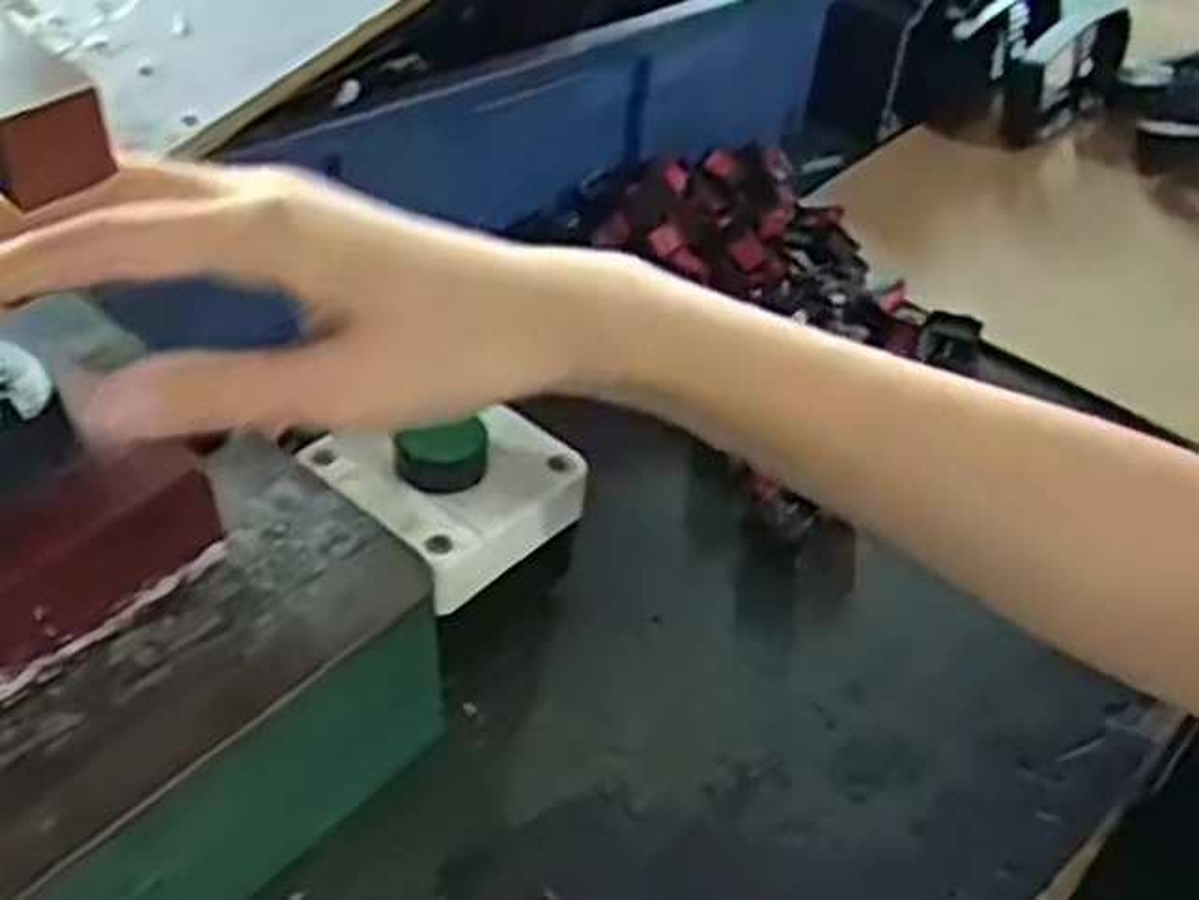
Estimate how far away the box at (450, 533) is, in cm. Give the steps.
Opposite edges: (329, 433), (485, 641)
Actual span ≈ 8.2 cm
Span in pixels = √((485 − 329)² + (641 − 433)²) = 260 px
Focal length ≈ 1280 px
Depth = focal length × actual span ÷ span in pixels = 1280 × 8.2 ÷ 260 = 40.4 cm
